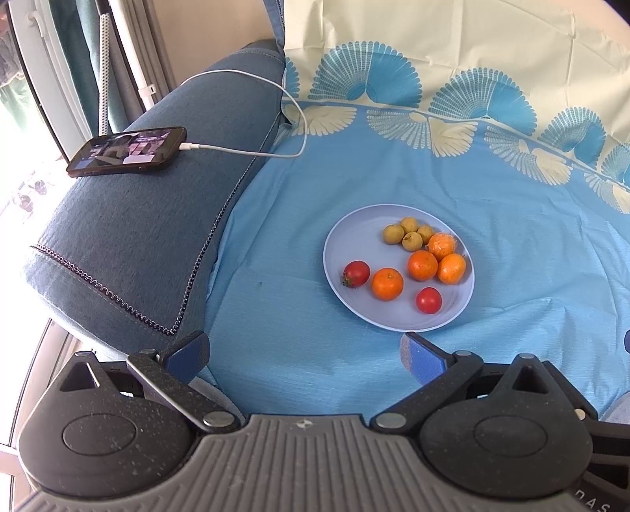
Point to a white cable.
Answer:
(305, 125)

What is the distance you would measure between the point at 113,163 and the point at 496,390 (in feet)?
1.188

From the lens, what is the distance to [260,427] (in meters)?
0.057

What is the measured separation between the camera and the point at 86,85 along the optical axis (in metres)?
0.536

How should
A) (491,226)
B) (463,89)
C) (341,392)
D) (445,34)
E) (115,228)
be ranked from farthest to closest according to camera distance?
(463,89) → (445,34) → (491,226) → (341,392) → (115,228)

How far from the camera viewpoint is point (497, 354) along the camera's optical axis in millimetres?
273

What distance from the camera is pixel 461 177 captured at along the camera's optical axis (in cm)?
46.2

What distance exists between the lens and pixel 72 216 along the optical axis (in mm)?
223

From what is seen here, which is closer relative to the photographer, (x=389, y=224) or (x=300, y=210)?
(x=389, y=224)

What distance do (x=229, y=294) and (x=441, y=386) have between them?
1.000 ft

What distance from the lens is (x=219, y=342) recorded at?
1.020 ft

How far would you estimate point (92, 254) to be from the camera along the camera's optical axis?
211mm

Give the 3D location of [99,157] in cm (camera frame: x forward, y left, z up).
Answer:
(26.5, 24.5, 12.5)

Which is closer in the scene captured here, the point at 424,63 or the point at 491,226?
the point at 491,226

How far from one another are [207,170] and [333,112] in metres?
0.389

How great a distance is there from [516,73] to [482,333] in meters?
0.599

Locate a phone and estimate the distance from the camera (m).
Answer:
(128, 152), 0.270 m

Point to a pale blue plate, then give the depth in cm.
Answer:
(354, 232), 38.3 cm

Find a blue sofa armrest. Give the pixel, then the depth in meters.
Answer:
(138, 236), 0.245 meters

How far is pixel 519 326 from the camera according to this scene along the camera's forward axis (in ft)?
0.919

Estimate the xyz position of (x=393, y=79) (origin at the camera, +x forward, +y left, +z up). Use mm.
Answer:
(531, -190, 402)
